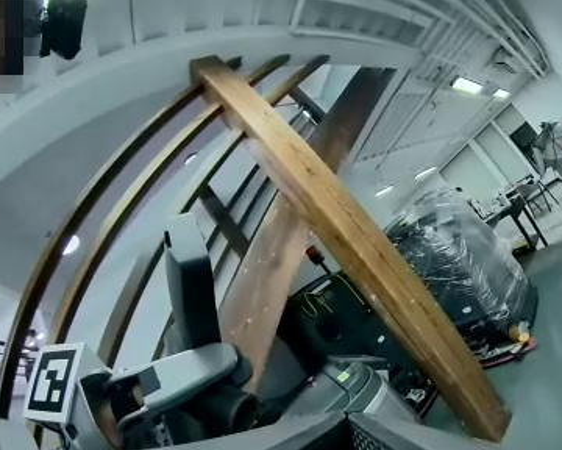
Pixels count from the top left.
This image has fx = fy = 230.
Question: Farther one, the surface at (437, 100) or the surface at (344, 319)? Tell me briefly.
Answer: The surface at (437, 100).

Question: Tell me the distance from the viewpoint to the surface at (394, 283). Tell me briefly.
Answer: It's 70.3 cm away.

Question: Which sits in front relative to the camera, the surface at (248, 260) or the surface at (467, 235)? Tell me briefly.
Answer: Going with the surface at (248, 260).

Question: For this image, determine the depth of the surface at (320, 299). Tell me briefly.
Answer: I'd estimate 123.4 cm.

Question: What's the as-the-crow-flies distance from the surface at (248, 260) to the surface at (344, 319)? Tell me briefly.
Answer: They're about 68.9 cm apart.

